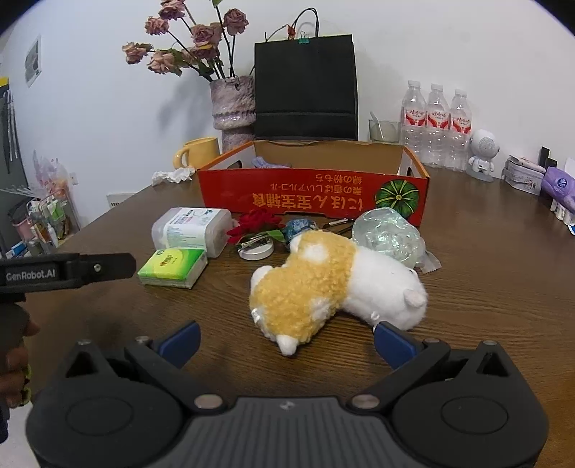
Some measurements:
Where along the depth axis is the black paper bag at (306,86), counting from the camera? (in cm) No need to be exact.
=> 54 cm from the camera.
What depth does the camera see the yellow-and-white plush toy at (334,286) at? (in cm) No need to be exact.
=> Its depth is about 19 cm.
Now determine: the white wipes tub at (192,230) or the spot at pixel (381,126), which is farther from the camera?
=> That would be the spot at pixel (381,126).
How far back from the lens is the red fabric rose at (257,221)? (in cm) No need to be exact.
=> The red fabric rose at (257,221) sits about 27 cm away.
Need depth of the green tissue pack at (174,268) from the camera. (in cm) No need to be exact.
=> Approximately 26 cm.
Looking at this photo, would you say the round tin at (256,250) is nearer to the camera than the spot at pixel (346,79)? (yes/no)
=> yes
